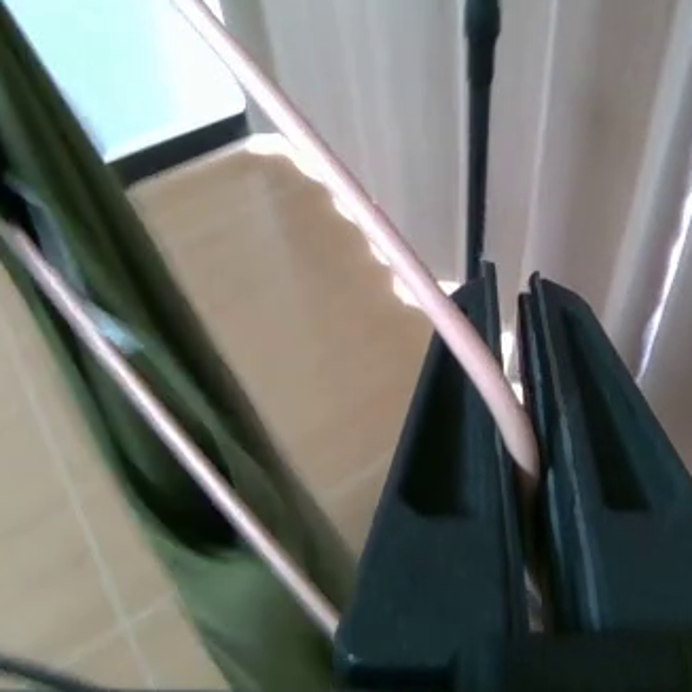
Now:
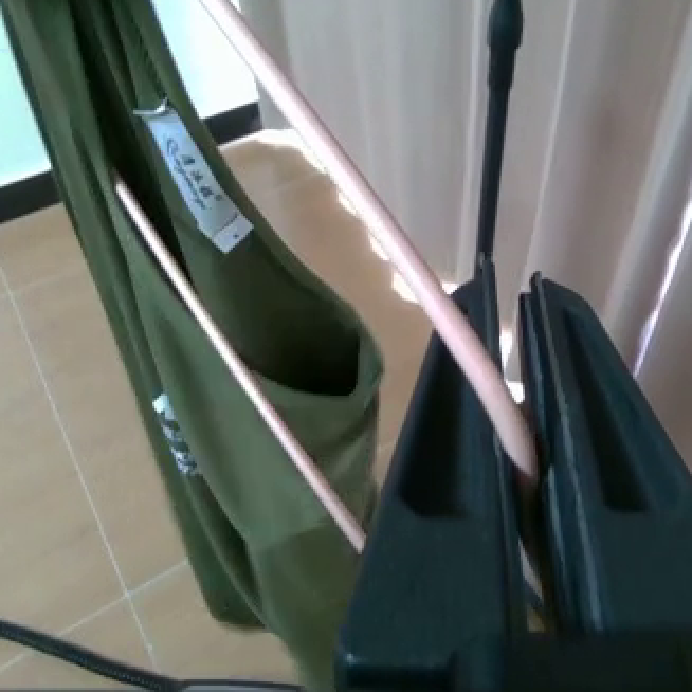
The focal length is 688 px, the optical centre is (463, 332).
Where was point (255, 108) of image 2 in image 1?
[242, 117]
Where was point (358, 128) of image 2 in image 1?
[346, 132]
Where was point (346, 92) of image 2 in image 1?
[331, 95]
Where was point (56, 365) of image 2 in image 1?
[47, 387]
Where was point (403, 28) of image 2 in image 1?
[384, 27]
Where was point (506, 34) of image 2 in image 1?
[484, 24]
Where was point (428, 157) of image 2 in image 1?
[417, 160]
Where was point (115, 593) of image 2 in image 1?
[111, 621]
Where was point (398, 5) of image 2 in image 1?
[378, 3]
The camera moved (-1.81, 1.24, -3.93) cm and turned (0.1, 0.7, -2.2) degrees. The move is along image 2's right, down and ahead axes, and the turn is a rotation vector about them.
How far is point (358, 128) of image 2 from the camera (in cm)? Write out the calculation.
In image 1: (346, 132)
Lens distortion: small
With the camera's turn undone = (346, 132) rotated by (-0.1, -0.7, 2.2) degrees = (345, 128)
Shift in x = 345 − 358 = -13 px
Pixels from centre = 345 − 463 = -118 px
Depth = (focal length × move right − pixels from centre × move ahead) ÷ shift = (688 × (-1.81) − (-118) × (-3.93)) ÷ (-13) = (-1245.28 − 463.74) ÷ (-13) = -1709.02 ÷ (-13) = 131.5 cm
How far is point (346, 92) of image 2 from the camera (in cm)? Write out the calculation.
In image 1: (331, 95)
Lens distortion: small
With the camera's turn undone = (331, 95) rotated by (-0.1, -0.7, 2.2) degrees = (332, 91)
Shift in x = 332 − 346 = -14 px
Pixels from centre = 332 − 463 = -131 px
Depth = (focal length × move right − pixels from centre × move ahead) ÷ shift = (688 × (-1.81) − (-131) × (-3.93)) ÷ (-14) = (-1245.28 − 514.83) ÷ (-14) = -1760.11 ÷ (-14) = 125.7 cm
